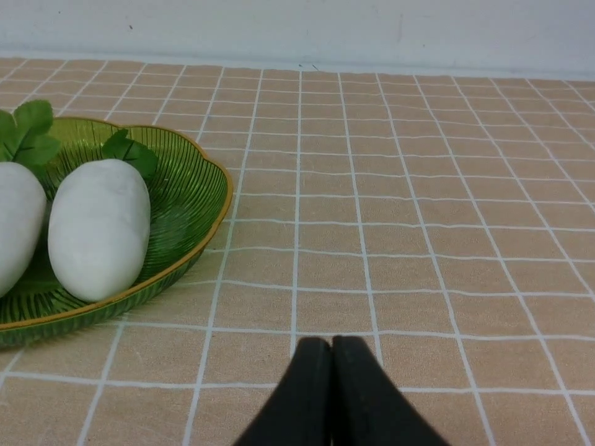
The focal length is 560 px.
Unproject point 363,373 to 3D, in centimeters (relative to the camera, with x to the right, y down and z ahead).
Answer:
(1.1, 2.6, 9.6)

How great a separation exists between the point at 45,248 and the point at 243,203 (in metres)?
0.141

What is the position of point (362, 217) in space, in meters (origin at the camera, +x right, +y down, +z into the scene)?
(0.050, -0.004, 0.427)

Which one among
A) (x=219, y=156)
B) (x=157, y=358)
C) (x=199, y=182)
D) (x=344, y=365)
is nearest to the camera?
(x=344, y=365)

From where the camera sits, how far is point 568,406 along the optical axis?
28.4 cm

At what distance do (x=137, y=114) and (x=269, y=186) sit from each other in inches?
7.79

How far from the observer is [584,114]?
24.25 inches

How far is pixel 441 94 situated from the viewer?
2.148 feet

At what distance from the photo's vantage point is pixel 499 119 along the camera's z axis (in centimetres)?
59.6

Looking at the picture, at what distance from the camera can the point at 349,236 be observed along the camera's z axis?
40.4 centimetres

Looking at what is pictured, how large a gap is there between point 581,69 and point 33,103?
0.635 m

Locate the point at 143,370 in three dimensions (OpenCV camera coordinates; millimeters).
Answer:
(-80, 77, 293)

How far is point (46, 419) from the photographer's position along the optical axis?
26.7 centimetres

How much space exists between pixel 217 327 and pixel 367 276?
0.106 m

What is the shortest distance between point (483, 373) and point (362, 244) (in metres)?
0.129

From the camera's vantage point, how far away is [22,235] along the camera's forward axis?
32.4 centimetres

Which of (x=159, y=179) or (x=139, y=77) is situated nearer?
(x=159, y=179)

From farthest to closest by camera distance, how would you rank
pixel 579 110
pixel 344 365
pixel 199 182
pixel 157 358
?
pixel 579 110
pixel 199 182
pixel 157 358
pixel 344 365

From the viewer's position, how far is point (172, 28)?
27.80 inches

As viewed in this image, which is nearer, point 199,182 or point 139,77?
point 199,182

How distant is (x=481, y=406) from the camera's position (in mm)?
283

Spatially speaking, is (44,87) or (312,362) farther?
(44,87)

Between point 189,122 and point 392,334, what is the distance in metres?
0.330
